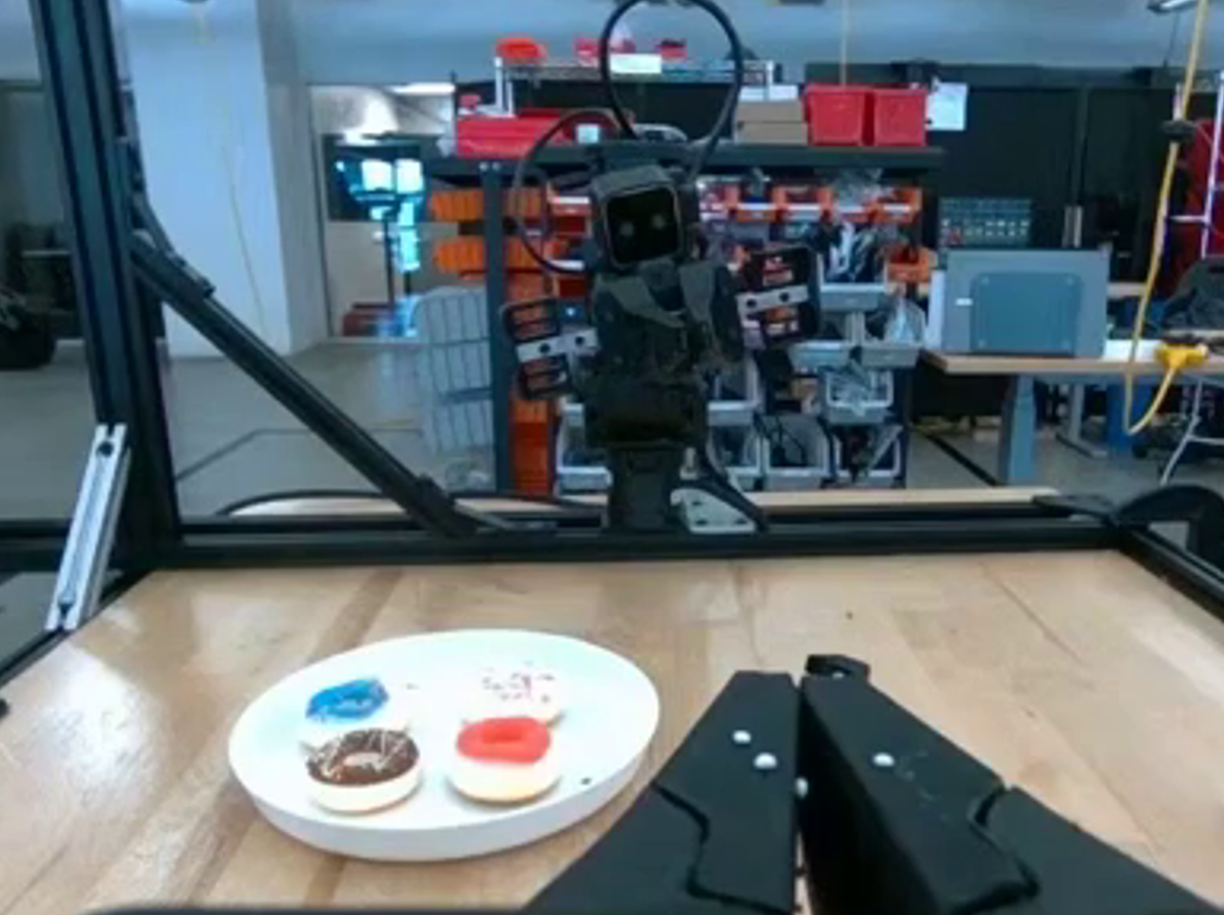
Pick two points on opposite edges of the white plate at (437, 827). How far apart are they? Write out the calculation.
True span ≈ 18.6 cm
Edges: (230, 765), (658, 726)
Span in pixels = √((658 − 230)² + (765 − 726)²) = 430 px
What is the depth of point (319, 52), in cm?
491.6
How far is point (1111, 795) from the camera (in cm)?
45.2
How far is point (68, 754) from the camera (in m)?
0.486
